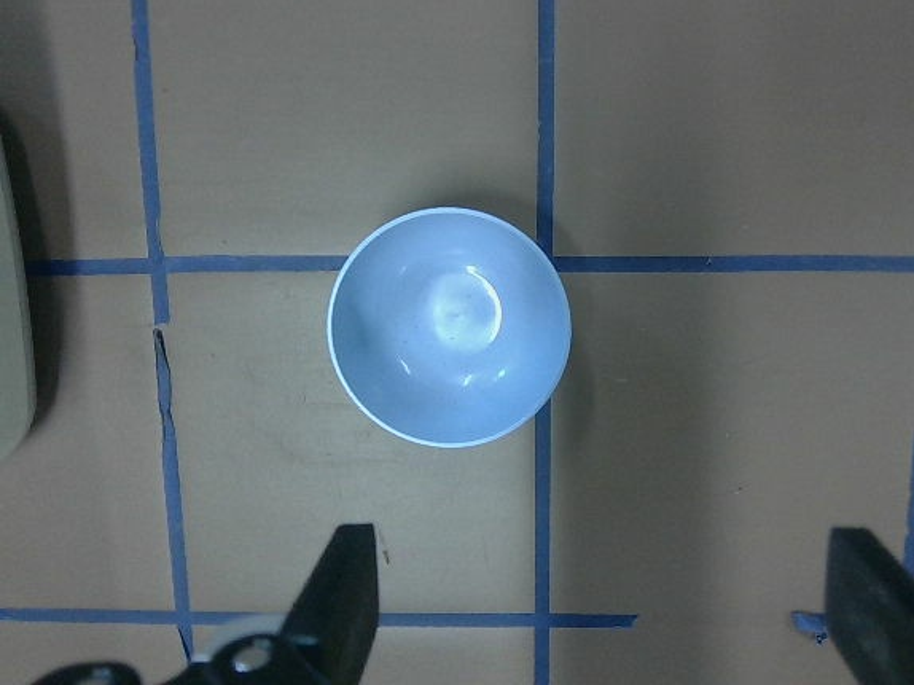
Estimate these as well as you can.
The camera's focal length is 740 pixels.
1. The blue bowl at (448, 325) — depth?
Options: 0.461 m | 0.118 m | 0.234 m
0.461 m
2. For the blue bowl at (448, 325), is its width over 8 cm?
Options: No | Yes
Yes
